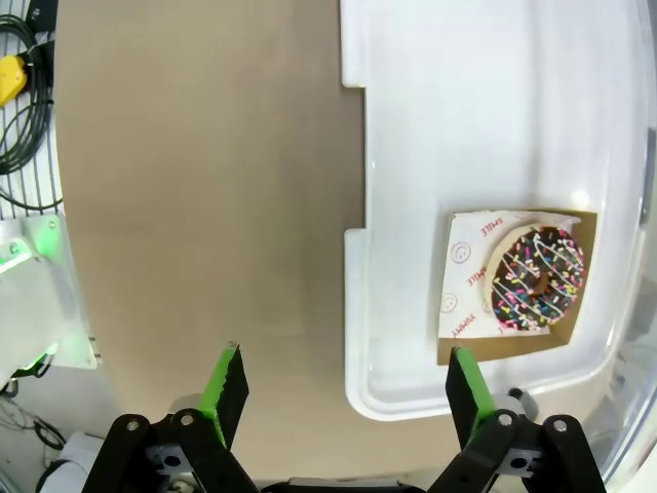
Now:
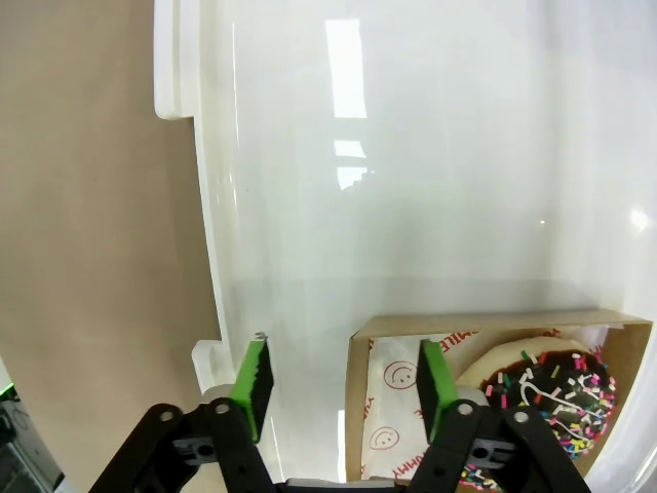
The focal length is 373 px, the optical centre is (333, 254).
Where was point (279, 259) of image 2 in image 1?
[396, 177]
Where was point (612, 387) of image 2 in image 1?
[580, 252]
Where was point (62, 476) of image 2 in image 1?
hidden
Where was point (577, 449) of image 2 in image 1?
[568, 293]
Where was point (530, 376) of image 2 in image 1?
[538, 237]
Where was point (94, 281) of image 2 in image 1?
[242, 201]
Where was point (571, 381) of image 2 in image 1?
[559, 241]
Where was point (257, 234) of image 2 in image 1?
[384, 162]
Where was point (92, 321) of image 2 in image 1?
[230, 237]
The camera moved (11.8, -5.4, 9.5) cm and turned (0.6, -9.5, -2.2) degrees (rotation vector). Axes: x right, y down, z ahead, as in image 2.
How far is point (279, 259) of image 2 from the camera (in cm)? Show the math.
Match in image 1: (396, 177)
Lens distortion: small
With the camera's turn undone = (396, 177) rotated by (-0.6, 9.5, 2.2) degrees = (465, 182)
Shift in x = 465 - 279 = 186 px
Pixels from centre = 465 - 333 = 132 px
Depth = (focal length * move right - pixels from centre * move ahead) / shift = (373 * 11.8 - 132 * 9.5) / 186 = (4401.4 - 1254) / 186 = 3147.4 / 186 = 16.9 cm
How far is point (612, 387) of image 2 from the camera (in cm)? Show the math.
Match in image 1: (580, 252)
Lens distortion: too large to triangulate
Depth ~ 13.5 cm
